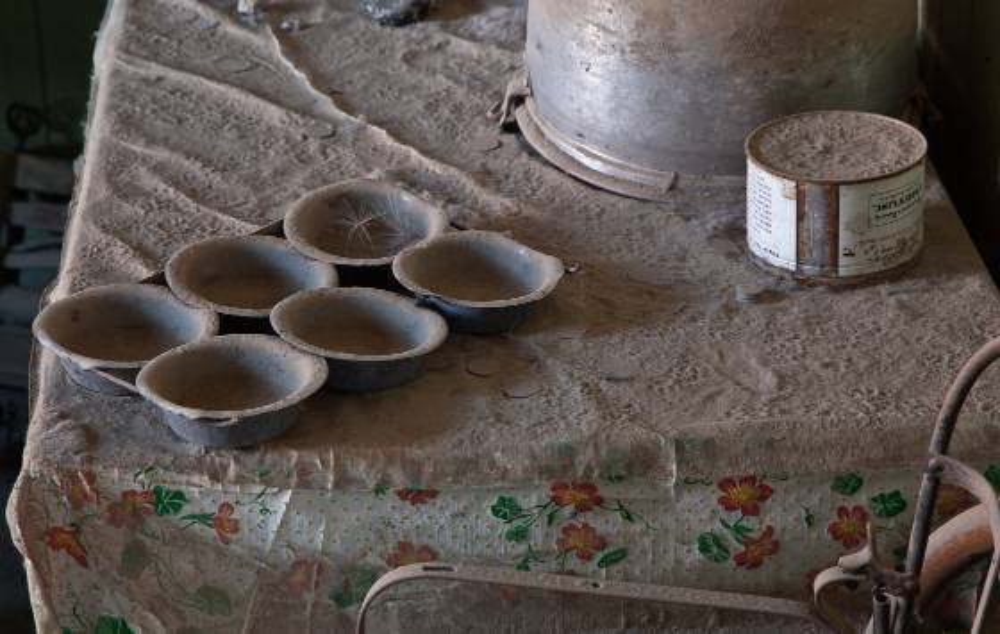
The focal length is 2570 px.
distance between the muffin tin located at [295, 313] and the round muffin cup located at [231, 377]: 4.5 cm
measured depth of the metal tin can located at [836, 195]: 116.8 cm
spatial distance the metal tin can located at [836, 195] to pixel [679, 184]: 13.0 cm
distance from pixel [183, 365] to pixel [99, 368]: 3.6 cm
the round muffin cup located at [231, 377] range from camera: 112.9 cm
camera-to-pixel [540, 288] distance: 118.2 cm
